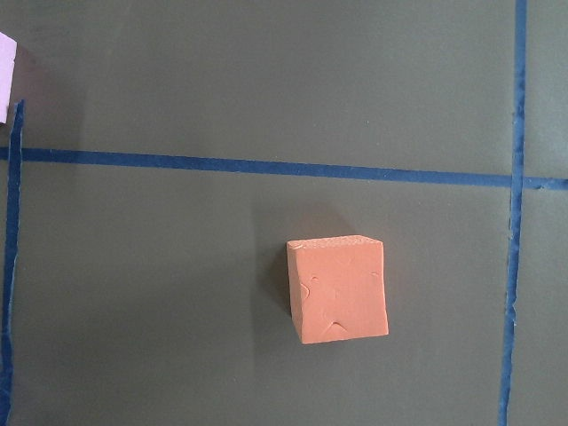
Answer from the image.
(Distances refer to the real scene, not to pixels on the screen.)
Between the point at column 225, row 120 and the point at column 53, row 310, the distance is one hundred eighty-six millimetres.
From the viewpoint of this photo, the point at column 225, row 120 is three hundred four millimetres away.
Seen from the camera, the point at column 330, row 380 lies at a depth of three hundred twelve millimetres.
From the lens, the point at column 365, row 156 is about three hundred eleven millimetres away.
